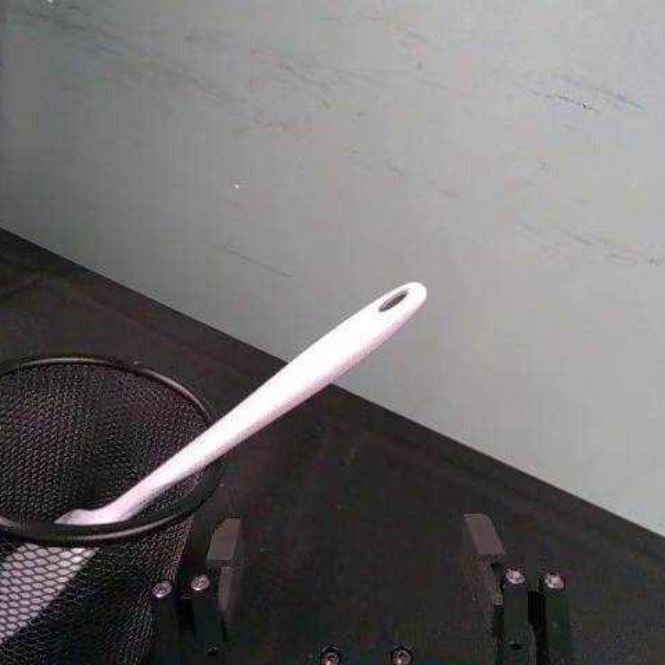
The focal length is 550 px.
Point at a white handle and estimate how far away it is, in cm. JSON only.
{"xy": [376, 322], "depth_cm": 16.1}
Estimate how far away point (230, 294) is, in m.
0.79
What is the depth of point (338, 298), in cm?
74.5
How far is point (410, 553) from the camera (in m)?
0.32
